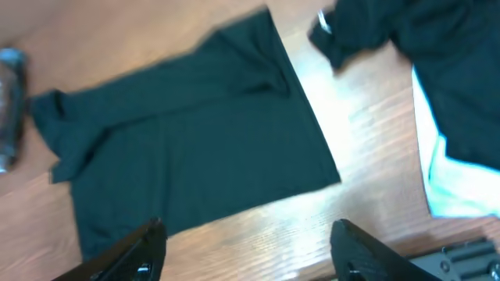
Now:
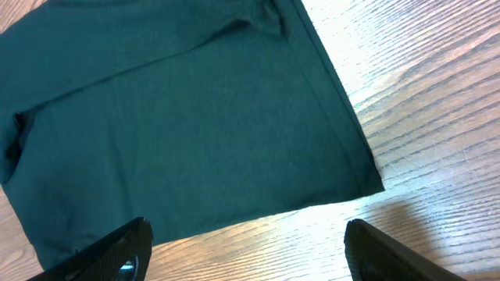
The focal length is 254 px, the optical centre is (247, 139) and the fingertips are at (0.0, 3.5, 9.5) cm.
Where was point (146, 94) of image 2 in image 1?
[199, 122]
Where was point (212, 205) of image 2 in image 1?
[229, 197]
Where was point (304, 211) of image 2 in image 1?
[291, 199]
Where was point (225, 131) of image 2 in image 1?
[246, 146]
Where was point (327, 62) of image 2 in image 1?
[311, 111]
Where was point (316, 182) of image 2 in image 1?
[300, 180]
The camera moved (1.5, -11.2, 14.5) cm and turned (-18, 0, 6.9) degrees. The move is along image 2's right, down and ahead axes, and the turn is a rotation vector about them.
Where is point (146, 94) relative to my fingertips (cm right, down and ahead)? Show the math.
In image 1: (199, 122)
Lens distortion: small
With the camera's turn undone = (199, 122) rotated by (18, 0, -6.9) degrees = (189, 44)
Disparity in y = 44 - 94 = -50 px
Pixels from centre = 44 - 139 = -95 px
Depth = (focal length * move down - pixels from centre * move ahead) / disparity = (254 * (-11.2) - (-95) * 14.5) / (-50) = (-2844.8 - (-1377.5)) / (-50) = -1467.3 / (-50) = 29.3 cm
Right of the camera = (x - centre x) * depth / focal length = (146 - 247) * 29.3 / 254 = -11.7 cm
Down from the camera = (y - centre y) * depth / focal length = (94 - 139) * 29.3 / 254 = -5.2 cm
Offset = (right, down, depth) - fingertips = (-11.7, -5.2, 29.3) - (0.0, 3.5, 9.5) = (-11.7, -8.7, 19.8) cm
Between the fingers? no
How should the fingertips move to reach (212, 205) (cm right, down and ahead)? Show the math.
In image 1: (229, 197)
Lens distortion: small
With the camera's turn undone = (229, 197) rotated by (18, 0, -6.9) degrees = (232, 118)
Disparity in y = 118 - 205 = -87 px
Pixels from centre = 118 - 139 = -21 px
Depth = (focal length * move down - pixels from centre * move ahead) / disparity = (254 * (-11.2) - (-21) * 14.5) / (-87) = (-2844.8 - (-304.5)) / (-87) = -2540.3 / (-87) = 29.2 cm
Right of the camera = (x - centre x) * depth / focal length = (212 - 247) * 29.2 / 254 = -4.0 cm
Down from the camera = (y - centre y) * depth / focal length = (205 - 139) * 29.2 / 254 = 7.6 cm
Offset = (right, down, depth) - fingertips = (-4.0, 7.6, 29.2) - (0.0, 3.5, 9.5) = (-4.0, 4.1, 19.7) cm
Between the fingers? no
